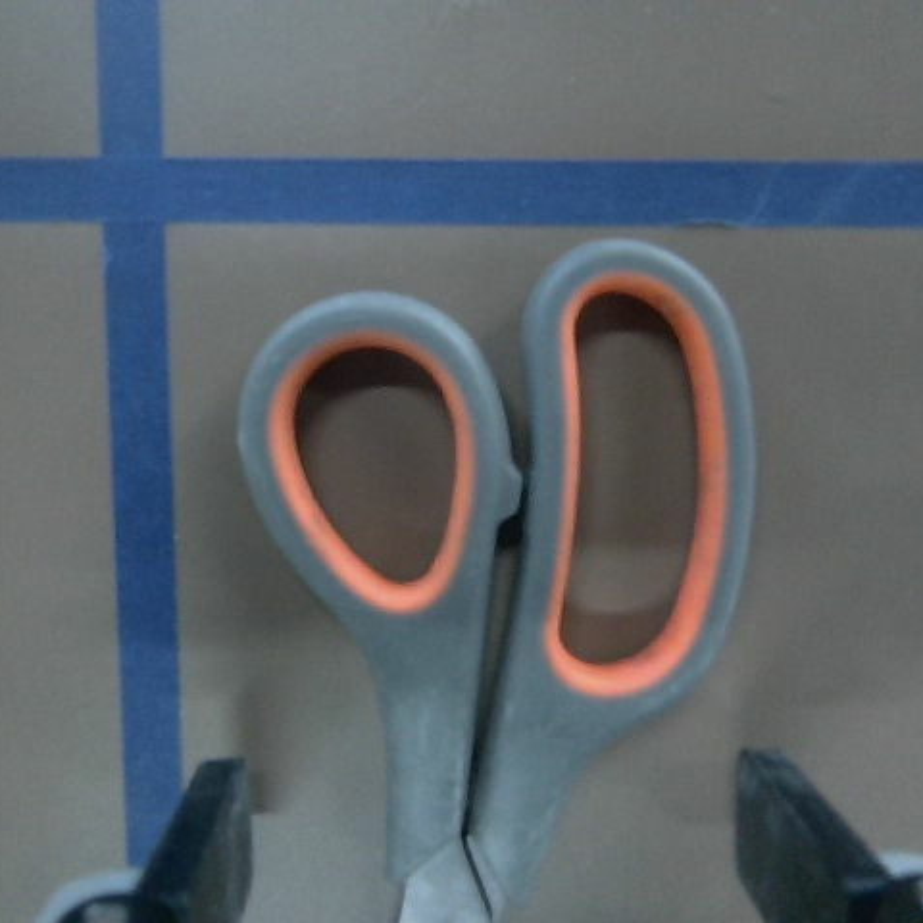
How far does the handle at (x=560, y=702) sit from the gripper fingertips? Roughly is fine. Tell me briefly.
Looks like 0.03 m.
